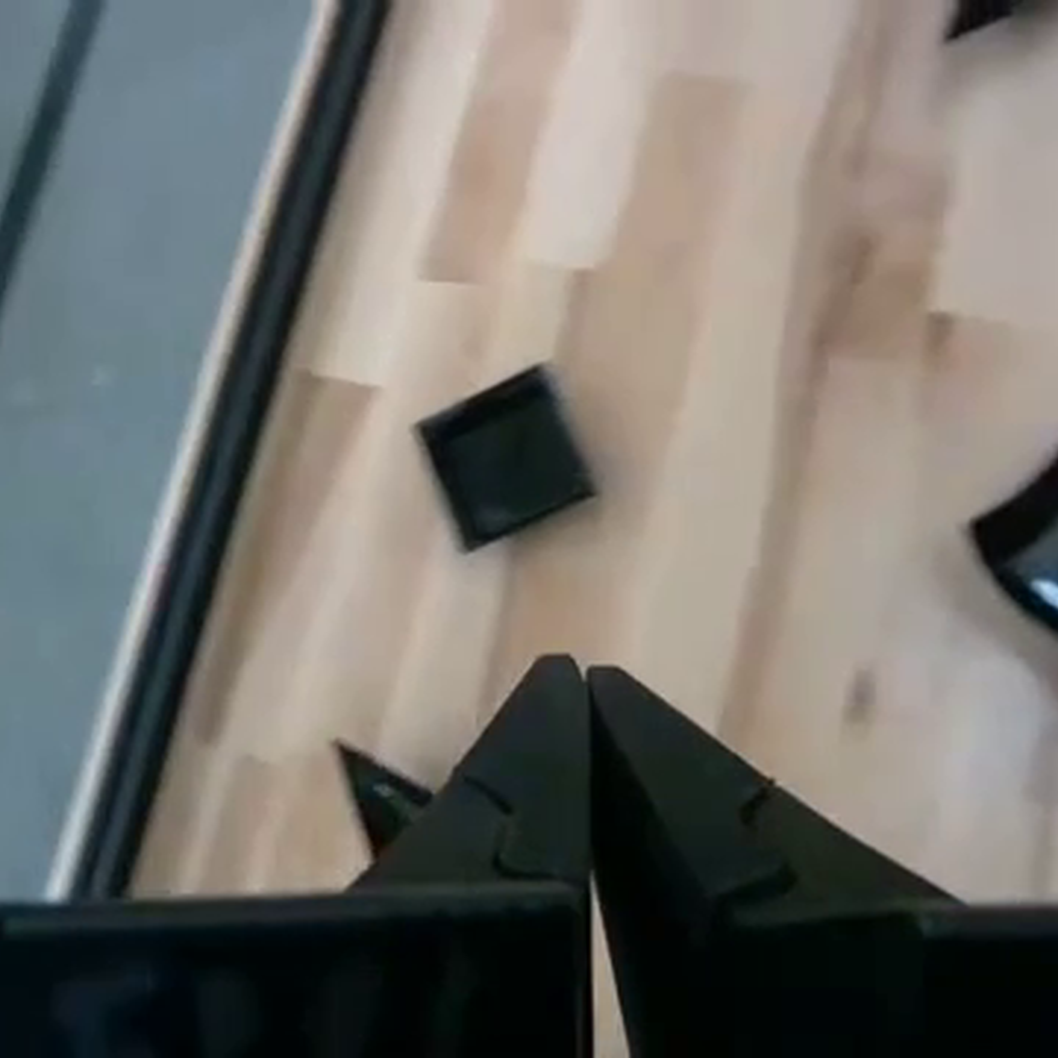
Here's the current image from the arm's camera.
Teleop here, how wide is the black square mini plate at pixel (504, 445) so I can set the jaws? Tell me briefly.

About 2.3 inches across.

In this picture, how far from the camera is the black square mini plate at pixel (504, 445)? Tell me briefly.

Roughly 15.7 inches.

